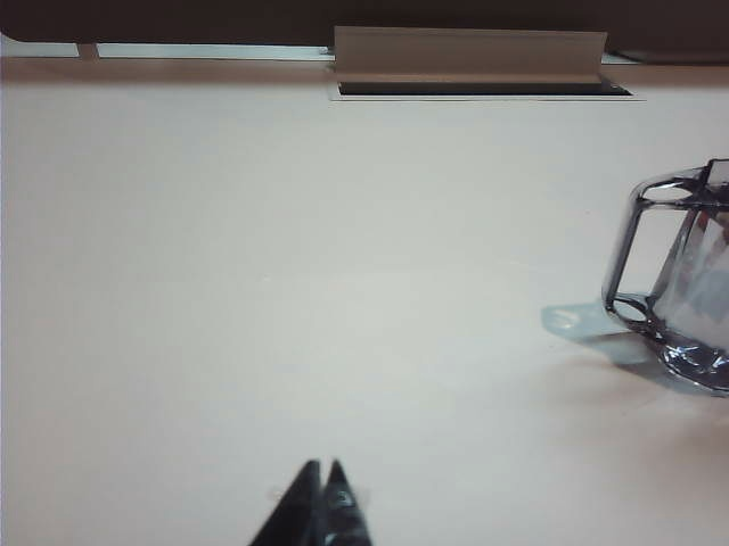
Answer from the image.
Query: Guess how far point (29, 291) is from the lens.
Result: 0.31 metres.
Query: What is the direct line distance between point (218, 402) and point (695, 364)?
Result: 0.24 metres.
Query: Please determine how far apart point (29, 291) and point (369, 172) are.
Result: 0.27 metres.
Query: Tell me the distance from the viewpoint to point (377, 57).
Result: 0.66 metres.
